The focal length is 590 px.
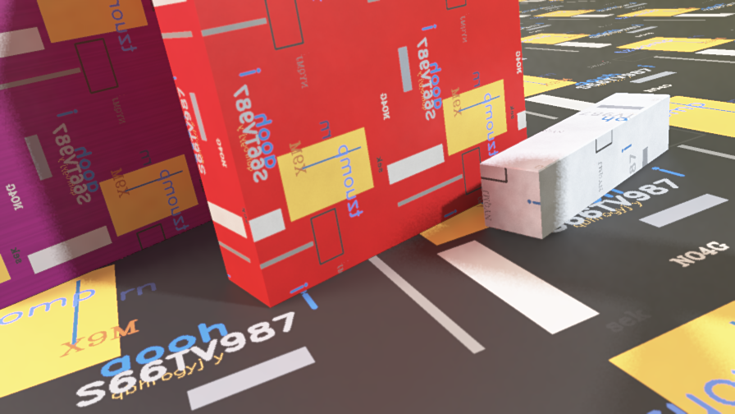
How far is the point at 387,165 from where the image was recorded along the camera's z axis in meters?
0.371

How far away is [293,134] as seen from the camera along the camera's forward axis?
32.5cm

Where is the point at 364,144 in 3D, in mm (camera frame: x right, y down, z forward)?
(-2, -38, 357)

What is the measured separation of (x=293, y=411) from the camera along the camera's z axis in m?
0.254

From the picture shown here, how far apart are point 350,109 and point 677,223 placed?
0.208m

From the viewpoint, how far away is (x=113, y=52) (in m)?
0.415

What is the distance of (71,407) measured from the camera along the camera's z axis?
0.282 metres

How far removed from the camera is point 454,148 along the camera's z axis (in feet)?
1.328

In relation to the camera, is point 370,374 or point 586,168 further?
point 586,168

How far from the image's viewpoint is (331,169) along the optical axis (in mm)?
346

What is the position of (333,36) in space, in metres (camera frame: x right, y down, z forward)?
(-0.019, -0.094, 0.329)

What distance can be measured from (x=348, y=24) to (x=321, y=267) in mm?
141

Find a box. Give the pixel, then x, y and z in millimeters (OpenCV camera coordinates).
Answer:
(572, 163), at (130, -27, 375)

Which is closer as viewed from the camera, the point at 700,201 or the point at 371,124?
the point at 371,124

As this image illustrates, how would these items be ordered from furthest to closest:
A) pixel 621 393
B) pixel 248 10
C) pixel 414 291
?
pixel 414 291 > pixel 248 10 > pixel 621 393

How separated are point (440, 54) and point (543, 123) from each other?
256mm

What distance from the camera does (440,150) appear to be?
0.397m

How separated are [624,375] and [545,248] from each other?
4.73 inches
